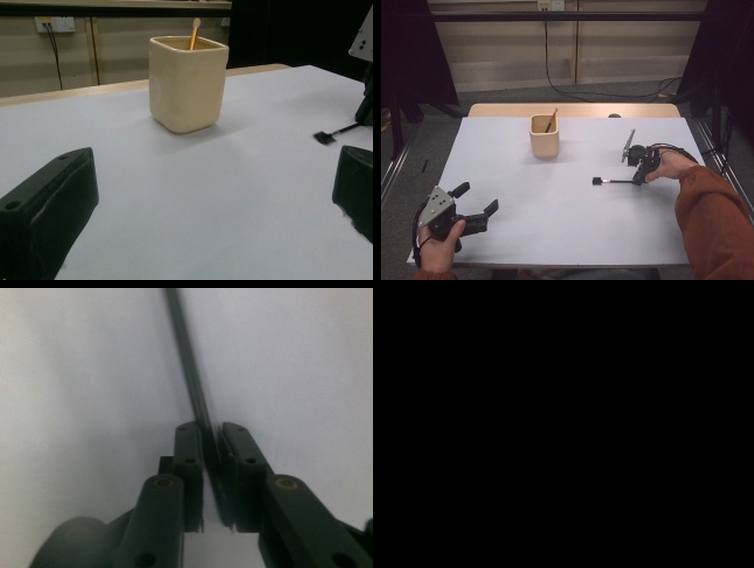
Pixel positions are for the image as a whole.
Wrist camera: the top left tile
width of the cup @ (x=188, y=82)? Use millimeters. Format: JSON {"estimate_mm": 98}
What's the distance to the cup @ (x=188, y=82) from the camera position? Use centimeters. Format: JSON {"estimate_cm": 29.4}
